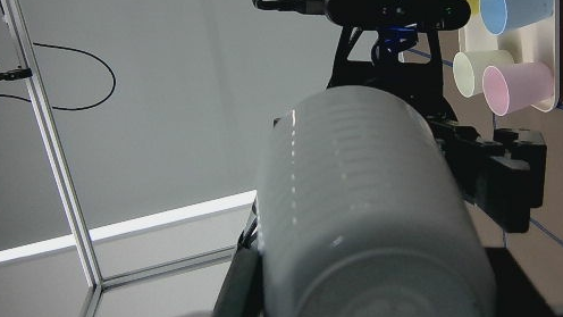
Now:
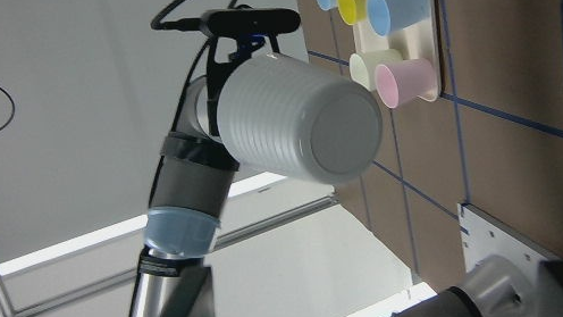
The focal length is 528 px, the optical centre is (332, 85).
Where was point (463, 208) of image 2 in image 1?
out of view
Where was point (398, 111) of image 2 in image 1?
[505, 120]
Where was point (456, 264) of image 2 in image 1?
[562, 297]
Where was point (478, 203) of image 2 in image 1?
out of view
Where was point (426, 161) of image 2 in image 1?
hidden
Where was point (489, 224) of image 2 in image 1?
out of view
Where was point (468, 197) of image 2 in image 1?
out of view
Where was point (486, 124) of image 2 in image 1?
out of view
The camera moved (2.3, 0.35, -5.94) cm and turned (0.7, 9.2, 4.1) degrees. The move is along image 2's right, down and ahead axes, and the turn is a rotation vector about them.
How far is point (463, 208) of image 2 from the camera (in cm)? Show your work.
Match in image 1: out of view, so can't triangulate
Estimated depth: about 91.3 cm
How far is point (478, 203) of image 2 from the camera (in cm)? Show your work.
Match in image 1: out of view, so can't triangulate
Estimated depth: about 87.2 cm
